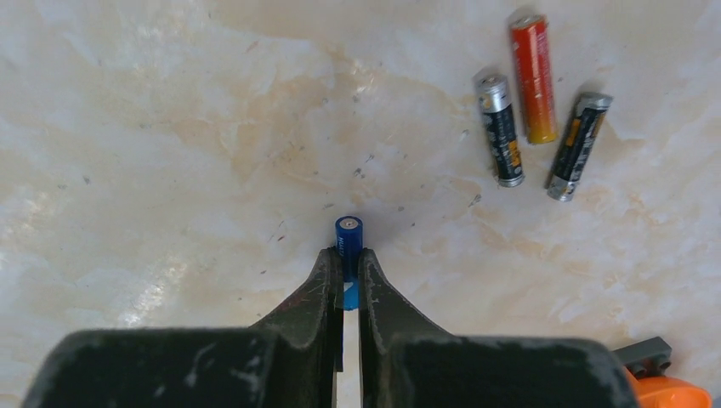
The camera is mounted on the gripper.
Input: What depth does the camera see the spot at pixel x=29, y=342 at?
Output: 153 millimetres.
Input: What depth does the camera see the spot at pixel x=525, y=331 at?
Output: 204 millimetres.
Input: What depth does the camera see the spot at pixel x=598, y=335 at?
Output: 219 millimetres.
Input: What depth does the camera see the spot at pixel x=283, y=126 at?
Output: 124 millimetres.
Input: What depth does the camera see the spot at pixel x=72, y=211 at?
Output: 127 millimetres.
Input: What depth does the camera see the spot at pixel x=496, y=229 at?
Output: 163 millimetres.
